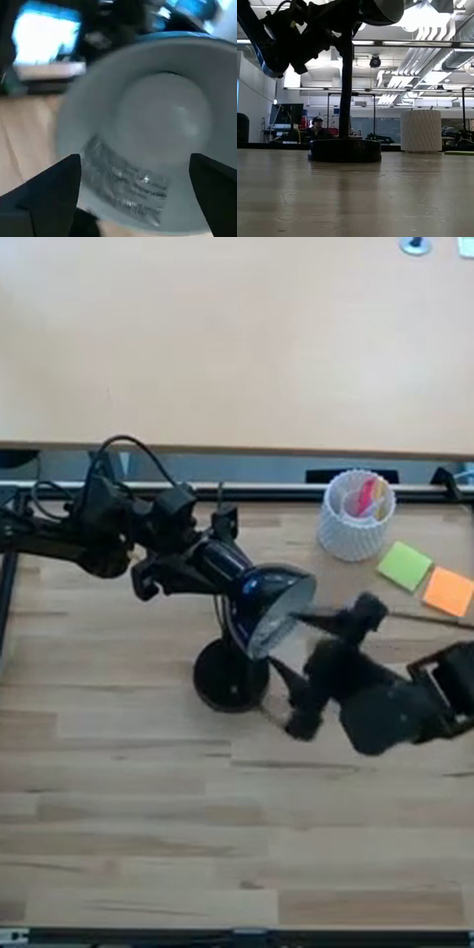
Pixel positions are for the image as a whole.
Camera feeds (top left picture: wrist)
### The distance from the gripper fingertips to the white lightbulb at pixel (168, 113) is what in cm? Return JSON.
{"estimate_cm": 7.8}

